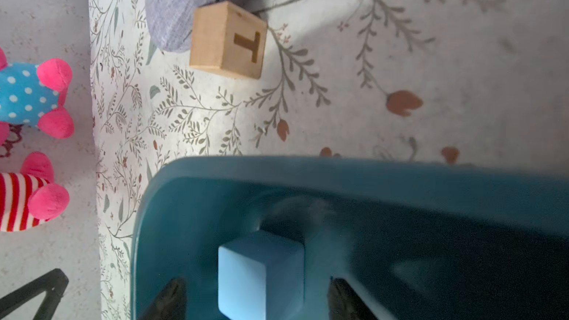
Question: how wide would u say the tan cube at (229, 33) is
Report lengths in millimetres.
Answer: 40 millimetres

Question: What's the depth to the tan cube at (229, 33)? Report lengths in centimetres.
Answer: 12.2 centimetres

